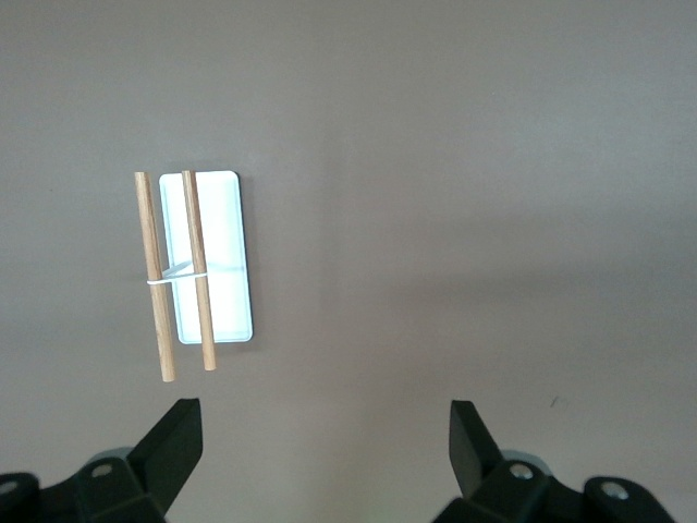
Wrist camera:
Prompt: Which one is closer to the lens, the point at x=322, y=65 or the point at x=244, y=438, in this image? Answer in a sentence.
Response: Between the point at x=322, y=65 and the point at x=244, y=438, the lens is nearest to the point at x=322, y=65.

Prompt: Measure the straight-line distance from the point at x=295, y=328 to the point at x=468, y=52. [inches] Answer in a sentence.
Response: The distance of the point at x=295, y=328 from the point at x=468, y=52 is about 17.5in.

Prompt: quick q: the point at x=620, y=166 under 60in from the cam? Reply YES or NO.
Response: YES.

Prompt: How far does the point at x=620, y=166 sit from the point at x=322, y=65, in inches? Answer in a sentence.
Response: The straight-line distance between the point at x=322, y=65 and the point at x=620, y=166 is 16.9in.

